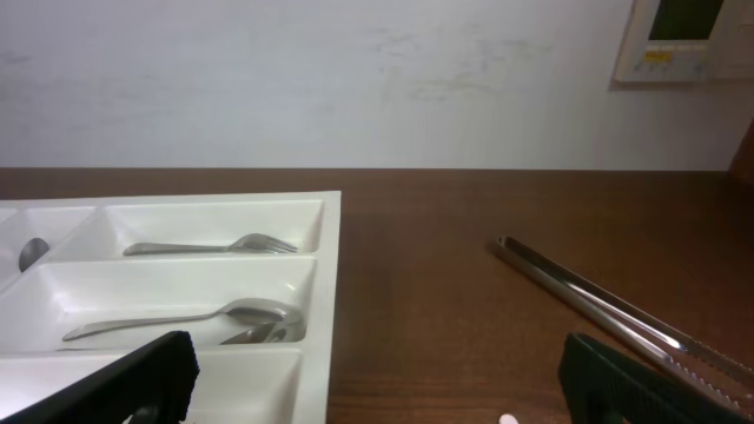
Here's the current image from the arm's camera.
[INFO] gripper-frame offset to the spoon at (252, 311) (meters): 0.106 to the left; 0.145 down; 0.191 forward
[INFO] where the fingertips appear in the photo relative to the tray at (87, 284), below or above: below
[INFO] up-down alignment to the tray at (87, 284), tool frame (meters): 0.127 down
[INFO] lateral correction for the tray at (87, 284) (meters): 0.254 to the left
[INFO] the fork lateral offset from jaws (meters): 0.134 to the left
